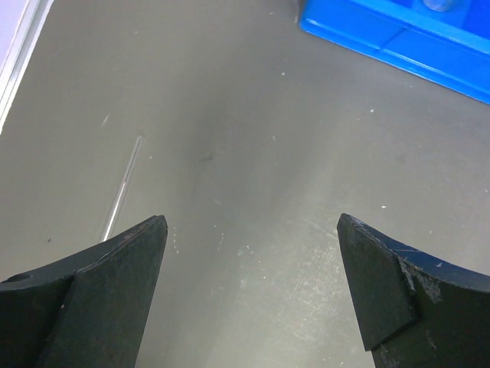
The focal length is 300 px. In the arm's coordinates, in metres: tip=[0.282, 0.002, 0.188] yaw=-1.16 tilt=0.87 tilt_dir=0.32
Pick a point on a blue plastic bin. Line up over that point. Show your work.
Blue plastic bin: at (441, 46)
Spot straight below the gripper: (237, 201)
Offset right in the image ~ 0.178 m
Offset up in the image ~ 0.140 m
Image right, in the arm's axes = (cos(yaw), sin(yaw)) = (cos(-1.16), sin(-1.16)) = (0.399, -0.917)
Image up, in the arm's axes = (-sin(yaw), cos(yaw)) = (0.917, 0.399)
Move = offset right * image right + offset up * image up = 0.178 * (0.399, -0.917) + 0.140 * (0.917, 0.399) = (0.199, -0.107) m
Goal = tip + move = (0.282, 0.002) + (0.199, -0.107) = (0.481, -0.105) m
Length of the move = sqrt(0.199**2 + (-0.107)**2) = 0.226 m
Lined up to begin with (within 0.02 m)? 0.226 >= 0.02, so no
